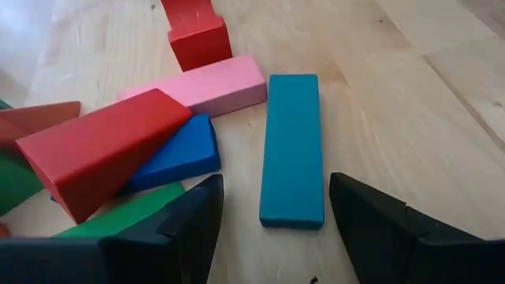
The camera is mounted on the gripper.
Q1. What's the planar correction from the current tool axis to the green block seen at <104, 226>? Reply in plain English.
A1. To center the green block seen at <104, 226> on the tool axis, the gripper moves 6.7 centimetres to the left and 0.7 centimetres down.

Q2. What's the planar correction from the current tool axis to the red block seen at <87, 154>? Reply in plain English.
A2. To center the red block seen at <87, 154> on the tool axis, the gripper moves 7.0 centimetres to the left and 2.1 centimetres up.

Q3. Give me the depth of the red block seen at <87, 154>. Reply in plain English.
A3. The depth of the red block seen at <87, 154> is 9.1 centimetres.

